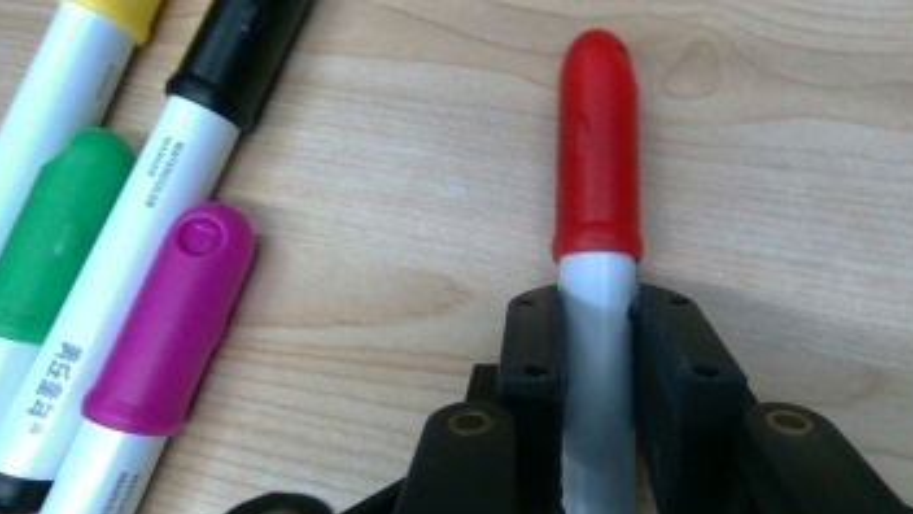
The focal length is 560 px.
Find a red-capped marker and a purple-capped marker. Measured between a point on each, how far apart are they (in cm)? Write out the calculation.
Red-capped marker: pixel (597, 240), depth ≈ 9.1 cm
Purple-capped marker: pixel (143, 393), depth ≈ 10.7 cm
Difference across the image ≈ 8.9 cm
Depth difference = 10.7 − 9.1 = 1.6 cm
Straight-line distance = √(difference across the image² + depth difference²) = √(8.9² + 1.6²) = 9.0 cm
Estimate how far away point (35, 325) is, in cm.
11.3
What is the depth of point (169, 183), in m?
0.12
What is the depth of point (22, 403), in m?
0.11
